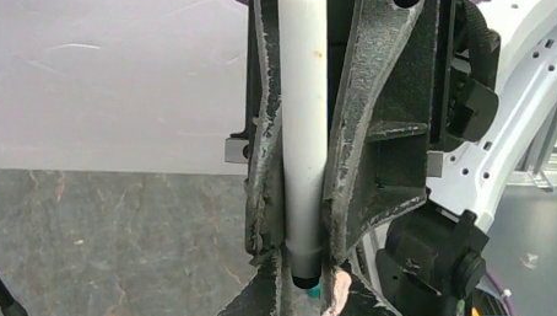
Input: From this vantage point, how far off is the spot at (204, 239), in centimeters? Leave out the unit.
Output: 64.2
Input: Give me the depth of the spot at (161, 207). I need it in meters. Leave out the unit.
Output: 0.692
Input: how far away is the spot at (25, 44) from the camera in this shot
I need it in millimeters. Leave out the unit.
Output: 700
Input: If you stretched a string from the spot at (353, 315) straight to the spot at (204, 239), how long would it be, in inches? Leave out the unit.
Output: 22.4
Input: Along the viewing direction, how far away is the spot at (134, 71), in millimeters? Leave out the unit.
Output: 716
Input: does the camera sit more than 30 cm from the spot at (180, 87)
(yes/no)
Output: yes
